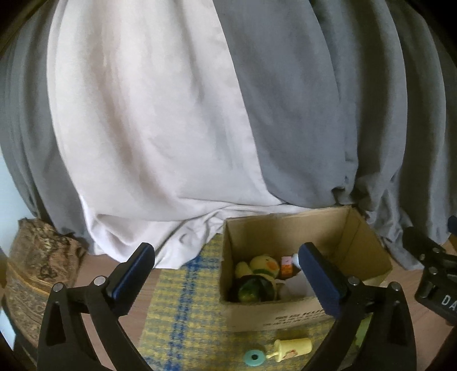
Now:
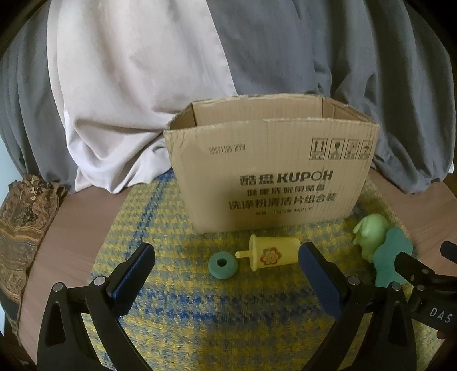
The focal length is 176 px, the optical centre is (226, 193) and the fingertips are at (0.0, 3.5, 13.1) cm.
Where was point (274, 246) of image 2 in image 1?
[293, 349]
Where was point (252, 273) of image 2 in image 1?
[276, 362]
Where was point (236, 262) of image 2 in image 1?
[265, 357]
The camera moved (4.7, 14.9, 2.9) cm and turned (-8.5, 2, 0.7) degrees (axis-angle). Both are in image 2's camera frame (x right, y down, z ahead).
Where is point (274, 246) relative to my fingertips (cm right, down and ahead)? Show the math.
Match in image 1: (293, 349)
Lens distortion: too large to triangulate
Estimated depth ≈ 17.9 cm
Right of the camera ≈ 5.2 cm
Down from the camera ≈ 5.7 cm
From the fingertips = (right, down, depth) - fingertips = (5.2, 5.7, 17.9) - (0.0, 3.5, 13.1) = (5.2, 2.2, 4.8) cm
Is that point where the fingertips would close? no
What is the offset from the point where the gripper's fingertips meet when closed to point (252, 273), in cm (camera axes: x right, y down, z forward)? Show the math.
Match in image 1: (276, 362)
Lens distortion: too large to triangulate
Estimated depth ≈ 19.1 cm
Right of the camera ≈ 3.1 cm
Down from the camera ≈ 9.4 cm
From the fingertips = (right, down, depth) - fingertips = (3.1, 9.4, 19.1) - (0.0, 3.5, 13.1) = (3.1, 5.9, 6.0) cm
Is that point where the fingertips would close? no
